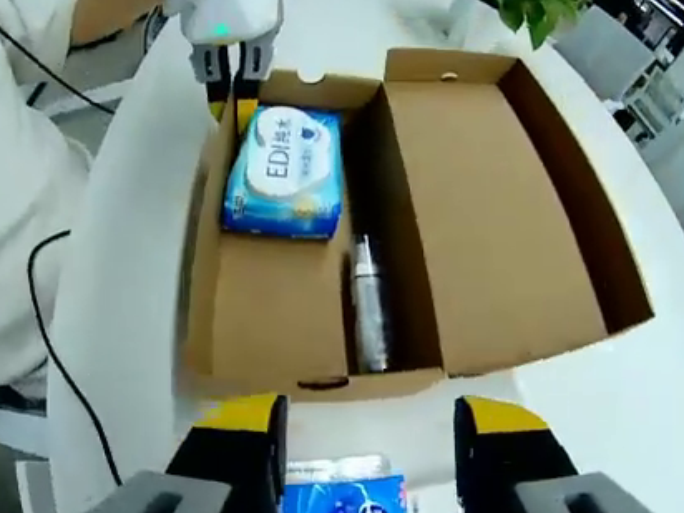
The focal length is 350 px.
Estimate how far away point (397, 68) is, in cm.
32.9
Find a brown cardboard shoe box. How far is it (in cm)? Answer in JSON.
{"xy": [483, 206], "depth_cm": 26.3}
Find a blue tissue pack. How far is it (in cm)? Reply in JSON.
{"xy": [284, 185], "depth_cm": 28.1}
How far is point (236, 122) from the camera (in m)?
0.321
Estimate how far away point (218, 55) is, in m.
0.261
